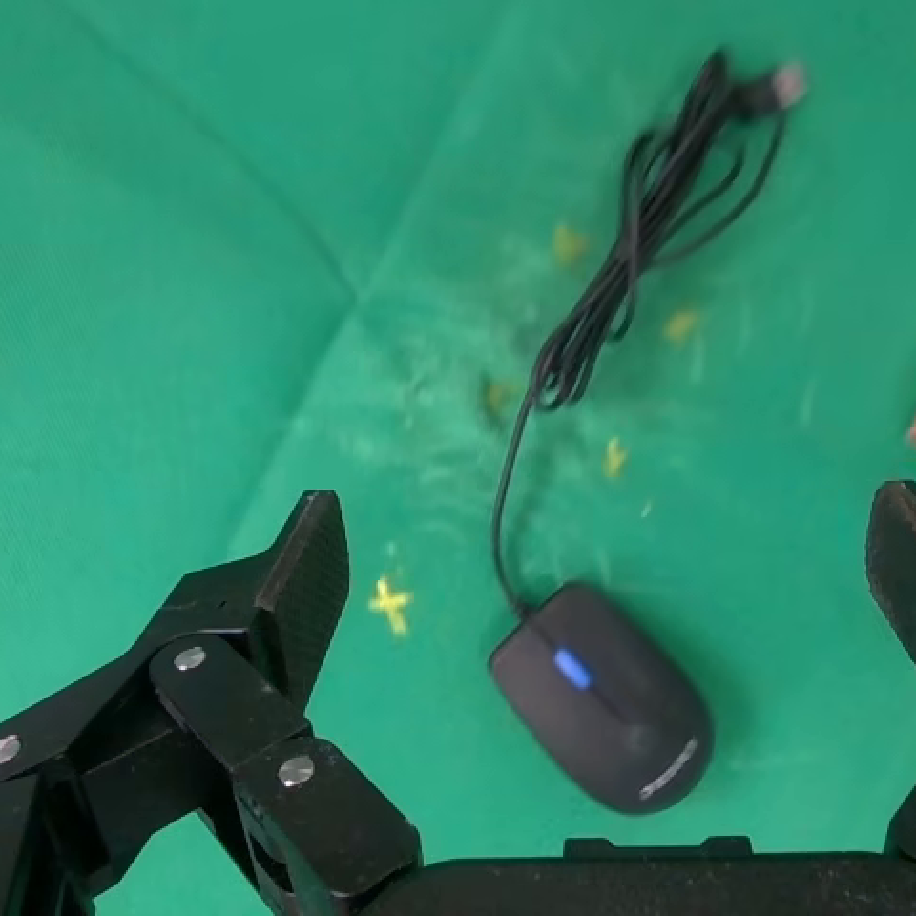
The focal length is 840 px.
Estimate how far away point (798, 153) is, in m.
0.323
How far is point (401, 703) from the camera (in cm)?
31.3
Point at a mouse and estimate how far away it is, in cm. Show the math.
Location: (605, 701)
Endpoints: (523, 619), (692, 788)
Span in the image = sqrt((692 - 523)^2 + (788 - 619)^2) = 239 px
Physical span ≈ 9.4 cm
Distance = focal length * physical span / span in the image = 840 * 9.4 / 239 = 33.0 cm
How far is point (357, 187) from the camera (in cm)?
27.0
